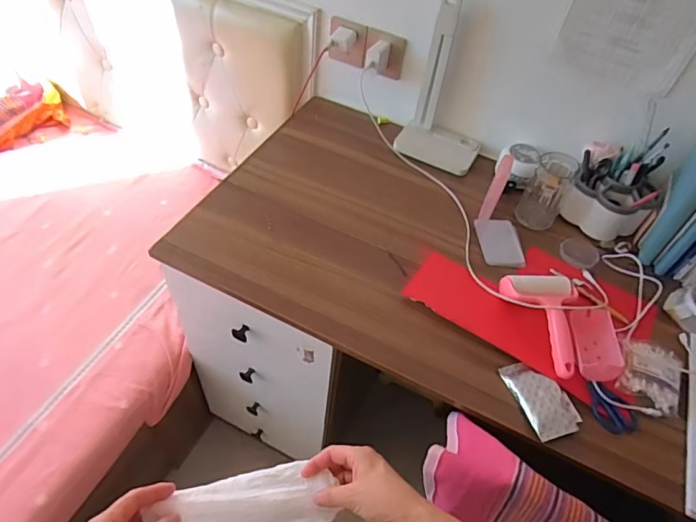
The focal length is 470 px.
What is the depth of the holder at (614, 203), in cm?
90.5
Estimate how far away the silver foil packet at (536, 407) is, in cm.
68.0
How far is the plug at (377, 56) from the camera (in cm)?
98.6
